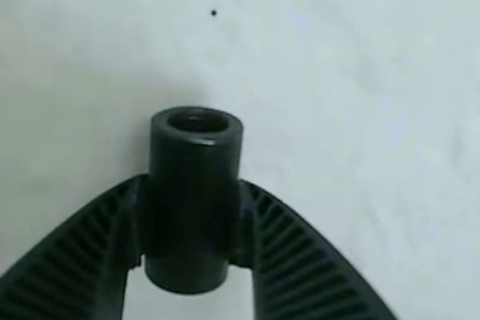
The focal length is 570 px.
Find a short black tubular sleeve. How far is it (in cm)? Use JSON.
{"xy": [195, 156], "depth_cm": 10.9}
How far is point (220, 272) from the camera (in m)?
0.12
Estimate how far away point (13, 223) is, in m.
0.13
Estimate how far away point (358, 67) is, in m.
0.12
